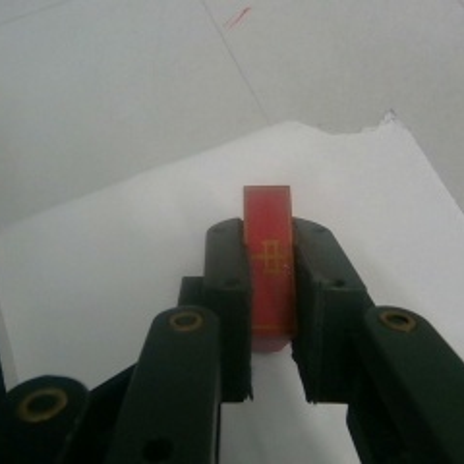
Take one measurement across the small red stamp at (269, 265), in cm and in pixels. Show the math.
Actual span ≈ 3.9 cm
Endpoints: (267, 185), (272, 348)
Span in the image = √((272 − 267)² + (348 − 185)²) = 163 px
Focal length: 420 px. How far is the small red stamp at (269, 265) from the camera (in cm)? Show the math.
Depth = focal length × actual span / span in the image = 420 × 3.9 / 163 = 10.0 cm
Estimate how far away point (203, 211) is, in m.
0.137
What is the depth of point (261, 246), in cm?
9.5
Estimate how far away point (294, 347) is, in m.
0.090
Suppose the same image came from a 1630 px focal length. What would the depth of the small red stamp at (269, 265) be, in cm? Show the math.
Depth = focal length × actual span / span in the image = 1630 × 3.9 / 163 = 39.0 cm
